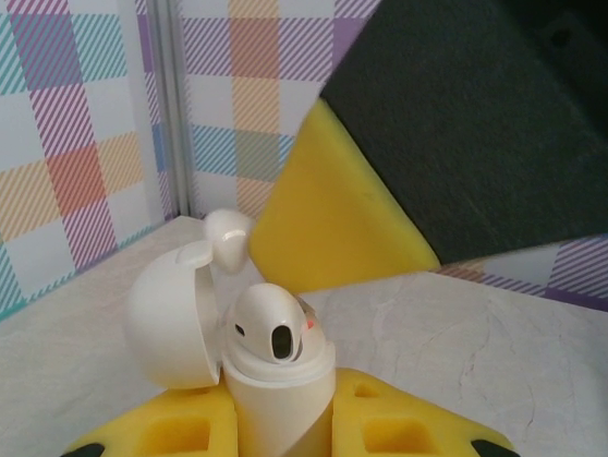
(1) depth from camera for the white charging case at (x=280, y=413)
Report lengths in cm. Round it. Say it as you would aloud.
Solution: Seven centimetres.
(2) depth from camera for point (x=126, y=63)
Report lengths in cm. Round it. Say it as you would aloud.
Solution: Sixty-seven centimetres.
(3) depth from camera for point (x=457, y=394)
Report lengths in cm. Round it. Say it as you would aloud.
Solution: Forty-three centimetres.
